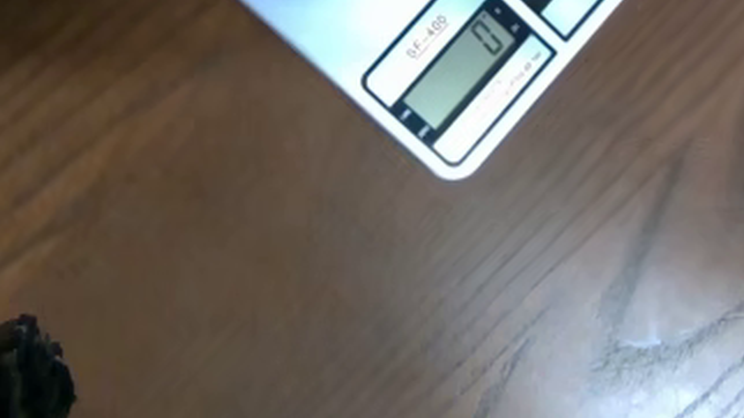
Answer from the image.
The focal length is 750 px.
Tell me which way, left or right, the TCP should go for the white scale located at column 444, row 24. right
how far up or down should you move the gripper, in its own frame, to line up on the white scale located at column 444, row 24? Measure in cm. down 3.5
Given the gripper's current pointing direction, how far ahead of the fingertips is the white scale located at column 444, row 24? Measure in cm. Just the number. 22.8
